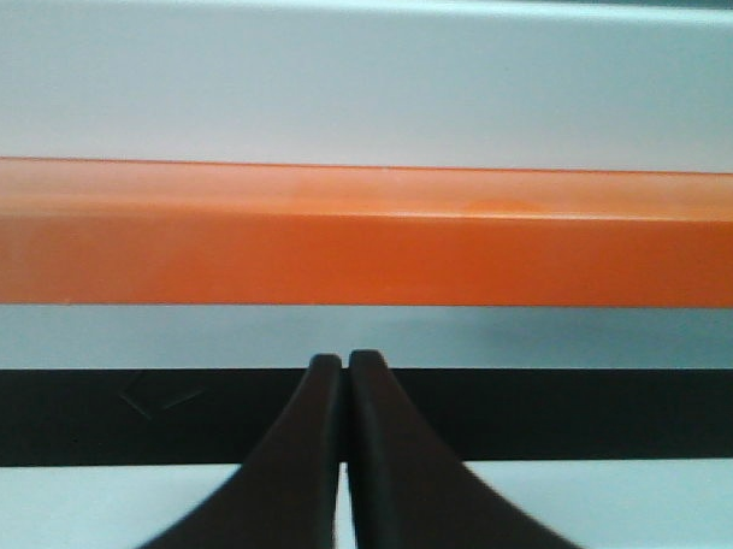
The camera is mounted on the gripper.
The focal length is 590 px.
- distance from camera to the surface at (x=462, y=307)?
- 0.163 m
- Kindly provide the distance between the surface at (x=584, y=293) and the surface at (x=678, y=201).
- 0.030 m
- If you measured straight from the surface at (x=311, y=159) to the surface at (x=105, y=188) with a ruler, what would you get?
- 0.045 m
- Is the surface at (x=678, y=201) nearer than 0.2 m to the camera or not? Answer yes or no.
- yes
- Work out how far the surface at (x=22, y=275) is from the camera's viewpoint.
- 0.122 m
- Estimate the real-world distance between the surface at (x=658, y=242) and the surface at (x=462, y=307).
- 0.052 m
